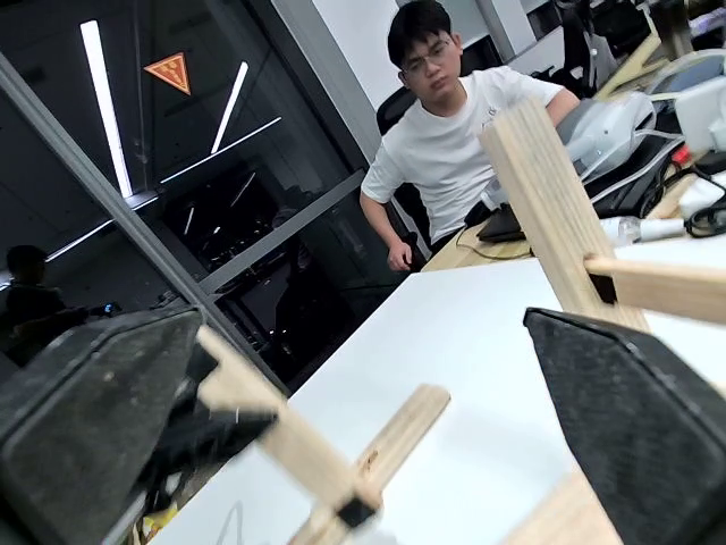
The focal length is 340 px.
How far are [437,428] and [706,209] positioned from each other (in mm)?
370

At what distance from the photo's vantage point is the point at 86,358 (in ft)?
0.187

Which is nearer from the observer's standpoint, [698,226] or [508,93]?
[698,226]

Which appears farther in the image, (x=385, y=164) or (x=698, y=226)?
(x=385, y=164)

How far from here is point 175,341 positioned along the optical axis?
0.264ft

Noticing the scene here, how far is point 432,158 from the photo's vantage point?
1.176 m

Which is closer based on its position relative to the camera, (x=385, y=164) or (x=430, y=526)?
(x=430, y=526)

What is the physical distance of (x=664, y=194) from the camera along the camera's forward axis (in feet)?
1.513

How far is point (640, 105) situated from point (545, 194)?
52.4 cm

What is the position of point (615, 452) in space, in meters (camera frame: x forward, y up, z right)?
(0.062, -0.029, 0.046)

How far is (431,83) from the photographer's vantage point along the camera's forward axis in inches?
40.01

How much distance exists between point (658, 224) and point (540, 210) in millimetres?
324

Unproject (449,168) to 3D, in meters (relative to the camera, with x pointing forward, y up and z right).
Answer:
(1.177, 0.424, 0.299)

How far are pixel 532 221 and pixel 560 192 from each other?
0.072 feet

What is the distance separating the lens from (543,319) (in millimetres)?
87

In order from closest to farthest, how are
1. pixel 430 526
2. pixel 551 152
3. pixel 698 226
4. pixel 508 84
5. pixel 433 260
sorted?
1. pixel 551 152
2. pixel 430 526
3. pixel 698 226
4. pixel 433 260
5. pixel 508 84

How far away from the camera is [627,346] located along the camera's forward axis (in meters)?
0.060

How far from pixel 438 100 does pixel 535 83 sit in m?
0.317

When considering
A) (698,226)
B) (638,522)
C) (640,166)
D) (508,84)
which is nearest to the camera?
(638,522)

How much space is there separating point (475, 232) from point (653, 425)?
758 millimetres

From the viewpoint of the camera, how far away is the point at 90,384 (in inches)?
2.23

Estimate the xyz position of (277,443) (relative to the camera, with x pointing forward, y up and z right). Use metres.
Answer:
(0.182, -0.080, -0.045)

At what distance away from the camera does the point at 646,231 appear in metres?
0.411
